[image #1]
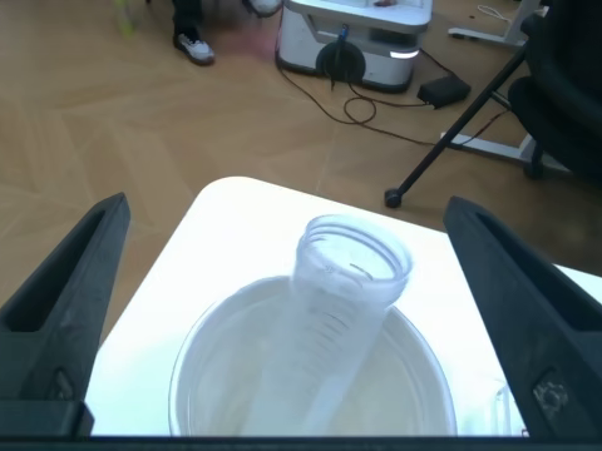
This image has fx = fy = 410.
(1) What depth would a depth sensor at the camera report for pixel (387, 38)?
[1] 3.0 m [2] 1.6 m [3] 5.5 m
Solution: 2
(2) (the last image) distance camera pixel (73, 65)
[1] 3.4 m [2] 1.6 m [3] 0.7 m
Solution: 2
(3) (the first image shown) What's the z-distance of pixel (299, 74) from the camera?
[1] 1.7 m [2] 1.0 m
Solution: 1
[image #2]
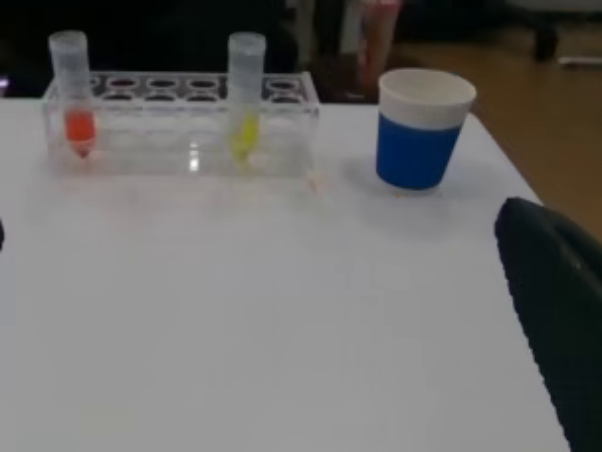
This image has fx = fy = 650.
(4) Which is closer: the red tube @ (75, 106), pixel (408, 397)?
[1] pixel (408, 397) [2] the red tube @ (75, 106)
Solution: 1
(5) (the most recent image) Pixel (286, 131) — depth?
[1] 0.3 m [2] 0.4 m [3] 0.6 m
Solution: 3
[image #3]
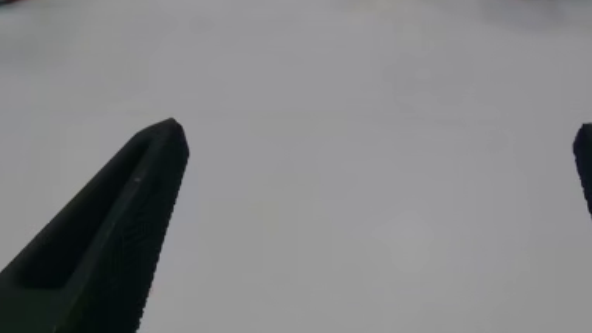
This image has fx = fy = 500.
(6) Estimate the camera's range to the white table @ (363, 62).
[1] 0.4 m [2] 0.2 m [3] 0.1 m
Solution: 1
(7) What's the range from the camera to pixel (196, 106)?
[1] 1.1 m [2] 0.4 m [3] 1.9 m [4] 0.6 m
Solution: 2
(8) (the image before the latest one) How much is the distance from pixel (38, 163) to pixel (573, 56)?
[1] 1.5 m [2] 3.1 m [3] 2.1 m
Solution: 2
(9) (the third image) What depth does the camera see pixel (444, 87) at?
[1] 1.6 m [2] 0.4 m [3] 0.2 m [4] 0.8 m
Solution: 2
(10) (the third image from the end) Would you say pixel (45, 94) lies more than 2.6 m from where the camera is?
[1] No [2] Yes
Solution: 1
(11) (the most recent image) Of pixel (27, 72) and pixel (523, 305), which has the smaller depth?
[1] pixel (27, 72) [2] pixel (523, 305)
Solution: 2
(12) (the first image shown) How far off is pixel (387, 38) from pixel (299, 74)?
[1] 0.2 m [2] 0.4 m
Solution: 2
